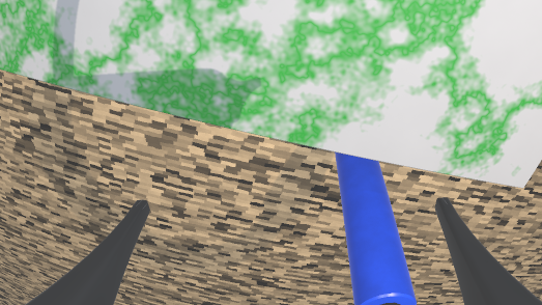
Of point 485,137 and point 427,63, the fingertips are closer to point 427,63.
